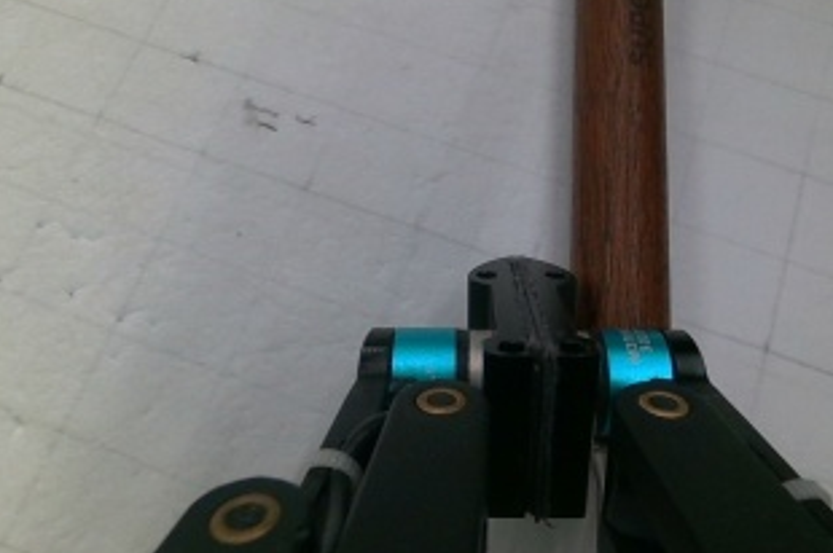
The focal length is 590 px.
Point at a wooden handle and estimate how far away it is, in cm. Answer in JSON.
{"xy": [619, 248], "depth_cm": 9.2}
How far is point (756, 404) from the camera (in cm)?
11.0
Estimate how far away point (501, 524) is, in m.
0.103
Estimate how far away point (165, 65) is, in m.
0.125
